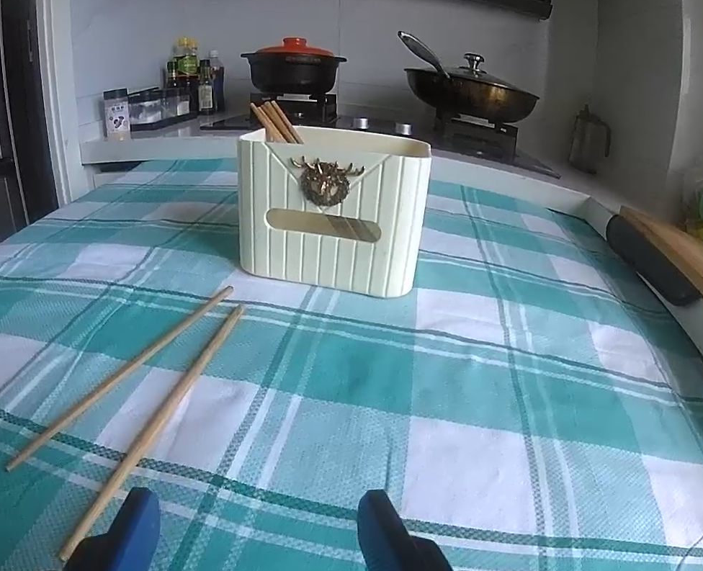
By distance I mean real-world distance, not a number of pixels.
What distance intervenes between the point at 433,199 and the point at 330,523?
1.942ft

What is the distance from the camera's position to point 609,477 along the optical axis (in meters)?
0.228

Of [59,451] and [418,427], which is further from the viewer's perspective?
[418,427]

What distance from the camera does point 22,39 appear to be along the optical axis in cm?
62.3

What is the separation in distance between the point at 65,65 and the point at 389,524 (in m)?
0.985

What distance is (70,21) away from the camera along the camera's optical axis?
670 millimetres

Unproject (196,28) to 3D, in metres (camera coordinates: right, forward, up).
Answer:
(-0.427, 1.185, 0.850)

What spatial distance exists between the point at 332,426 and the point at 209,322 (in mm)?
136

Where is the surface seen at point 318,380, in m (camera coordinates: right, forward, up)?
(-0.021, 0.277, -0.060)

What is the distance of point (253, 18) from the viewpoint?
3.839 ft

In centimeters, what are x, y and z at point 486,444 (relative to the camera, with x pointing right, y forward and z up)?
(8.4, 24.4, -8.9)

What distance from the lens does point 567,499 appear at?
212 millimetres

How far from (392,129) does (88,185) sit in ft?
2.201

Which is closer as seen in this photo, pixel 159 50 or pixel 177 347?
pixel 177 347

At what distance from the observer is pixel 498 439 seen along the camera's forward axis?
249mm

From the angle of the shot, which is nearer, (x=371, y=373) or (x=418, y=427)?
(x=418, y=427)

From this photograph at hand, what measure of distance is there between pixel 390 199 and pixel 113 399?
0.249m

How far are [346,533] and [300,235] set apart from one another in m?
0.251

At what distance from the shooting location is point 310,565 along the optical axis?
0.162 metres

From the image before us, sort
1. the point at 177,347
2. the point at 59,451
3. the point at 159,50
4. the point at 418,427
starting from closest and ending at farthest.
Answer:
the point at 59,451 → the point at 418,427 → the point at 177,347 → the point at 159,50

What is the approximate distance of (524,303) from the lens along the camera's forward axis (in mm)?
416

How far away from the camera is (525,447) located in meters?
0.246

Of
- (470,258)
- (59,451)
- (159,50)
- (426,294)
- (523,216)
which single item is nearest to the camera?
(59,451)
